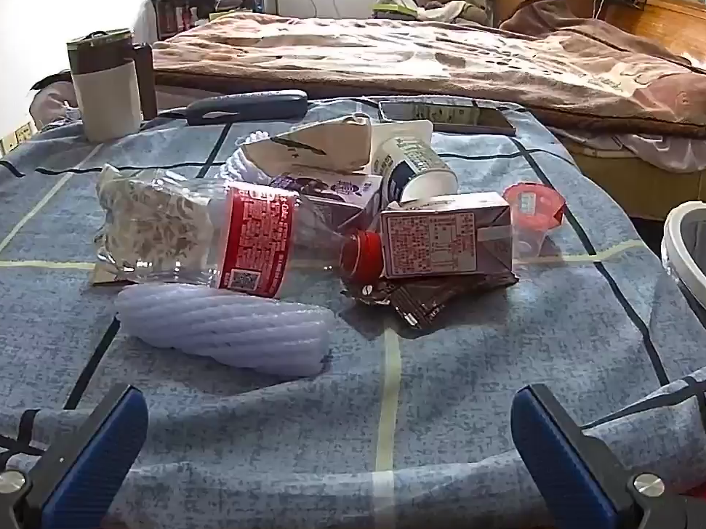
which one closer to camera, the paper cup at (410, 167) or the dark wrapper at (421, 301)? dark wrapper
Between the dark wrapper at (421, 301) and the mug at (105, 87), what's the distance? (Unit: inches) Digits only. 17.1
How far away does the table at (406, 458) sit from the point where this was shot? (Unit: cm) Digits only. 16.7
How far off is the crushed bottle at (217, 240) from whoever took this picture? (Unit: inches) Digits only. 8.7
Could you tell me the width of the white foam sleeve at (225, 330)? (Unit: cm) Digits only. 3.4
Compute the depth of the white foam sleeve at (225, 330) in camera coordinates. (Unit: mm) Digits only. 199
